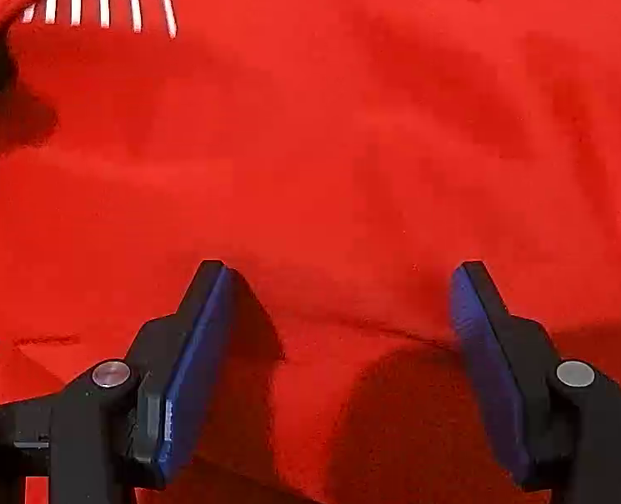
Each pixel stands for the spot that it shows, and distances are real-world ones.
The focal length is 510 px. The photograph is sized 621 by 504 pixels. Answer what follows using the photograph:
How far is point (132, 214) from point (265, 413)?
0.066 meters

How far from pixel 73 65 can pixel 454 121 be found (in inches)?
5.17

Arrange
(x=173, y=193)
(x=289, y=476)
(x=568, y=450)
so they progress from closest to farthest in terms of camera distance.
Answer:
(x=568, y=450) → (x=289, y=476) → (x=173, y=193)

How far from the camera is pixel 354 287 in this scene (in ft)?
0.424

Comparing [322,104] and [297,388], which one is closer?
[297,388]

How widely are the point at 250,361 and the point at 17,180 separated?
97 mm

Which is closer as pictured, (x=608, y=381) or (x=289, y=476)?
(x=608, y=381)

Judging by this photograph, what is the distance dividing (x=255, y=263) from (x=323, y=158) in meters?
0.036

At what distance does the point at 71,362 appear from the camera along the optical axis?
129 mm

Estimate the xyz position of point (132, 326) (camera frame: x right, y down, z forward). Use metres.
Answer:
(-0.047, 0.021, 0.131)

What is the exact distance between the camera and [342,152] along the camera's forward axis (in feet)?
0.467

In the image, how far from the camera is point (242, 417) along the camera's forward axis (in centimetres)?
12.4

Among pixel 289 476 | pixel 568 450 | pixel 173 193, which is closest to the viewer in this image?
pixel 568 450

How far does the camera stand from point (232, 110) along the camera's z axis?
151mm

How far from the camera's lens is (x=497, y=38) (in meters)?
0.147

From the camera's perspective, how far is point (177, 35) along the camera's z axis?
15.6cm

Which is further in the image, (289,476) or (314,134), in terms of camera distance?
(314,134)

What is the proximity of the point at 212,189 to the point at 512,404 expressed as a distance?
99mm

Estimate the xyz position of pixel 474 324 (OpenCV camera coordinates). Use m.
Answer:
(0.033, 0.016, 0.102)

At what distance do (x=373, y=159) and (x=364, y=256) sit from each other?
2.9 centimetres

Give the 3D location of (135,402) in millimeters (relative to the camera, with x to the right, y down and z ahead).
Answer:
(-28, 25, 78)

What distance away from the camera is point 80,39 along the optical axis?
15.8 centimetres

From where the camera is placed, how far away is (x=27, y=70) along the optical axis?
0.161 meters
